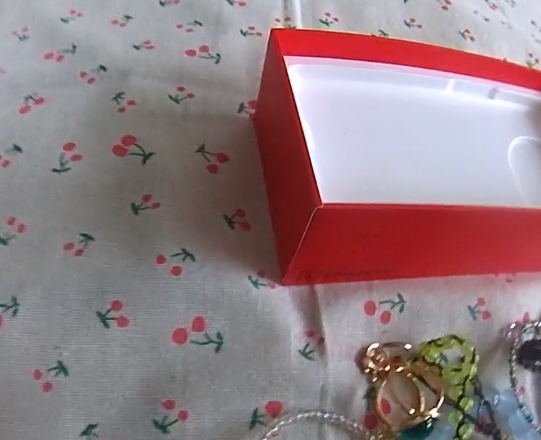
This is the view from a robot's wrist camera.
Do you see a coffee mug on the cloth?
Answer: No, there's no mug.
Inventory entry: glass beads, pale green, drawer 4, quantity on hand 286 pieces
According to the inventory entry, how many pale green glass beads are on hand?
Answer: There are 286 pieces on hand.
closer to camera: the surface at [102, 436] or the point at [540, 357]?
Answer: surface at [102, 436]
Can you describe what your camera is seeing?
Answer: An open red box with a white interior sits on a cherry-print cloth, with some beaded and gold-coloured jewelry in front of it.
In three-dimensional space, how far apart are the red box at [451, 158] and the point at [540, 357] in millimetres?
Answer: 100
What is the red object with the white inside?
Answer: An open box
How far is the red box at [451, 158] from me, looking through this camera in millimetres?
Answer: 195
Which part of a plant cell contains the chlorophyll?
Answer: Chlorophyll is found in the chloroplasts.
